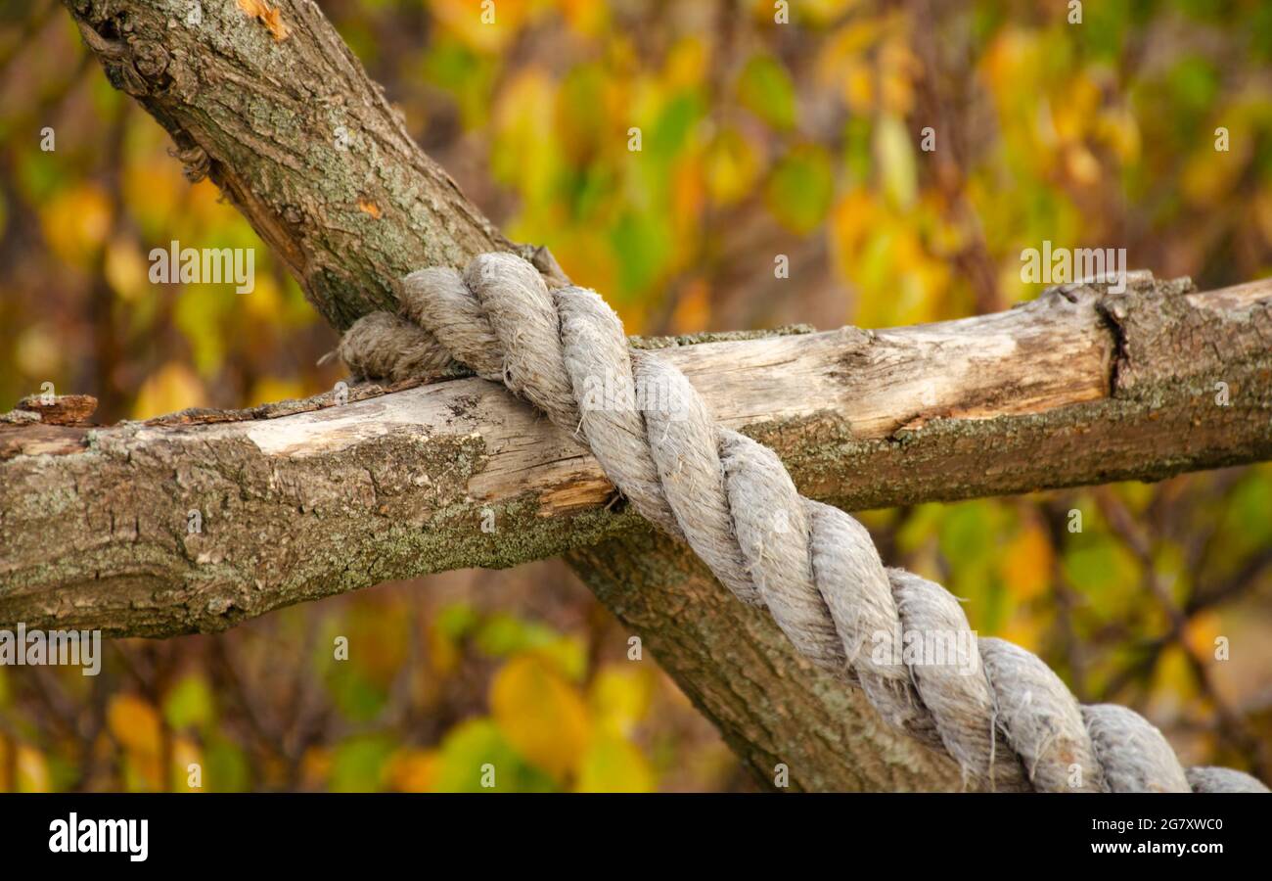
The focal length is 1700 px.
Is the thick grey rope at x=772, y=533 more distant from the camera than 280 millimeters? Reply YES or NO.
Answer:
YES.
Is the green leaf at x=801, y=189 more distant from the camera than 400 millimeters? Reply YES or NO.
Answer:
YES.
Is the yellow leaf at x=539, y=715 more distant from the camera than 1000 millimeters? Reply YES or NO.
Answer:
NO.
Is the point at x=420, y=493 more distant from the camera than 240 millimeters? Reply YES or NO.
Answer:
YES.
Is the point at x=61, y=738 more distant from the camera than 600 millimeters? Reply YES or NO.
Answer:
YES.
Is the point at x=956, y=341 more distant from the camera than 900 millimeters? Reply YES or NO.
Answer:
NO.
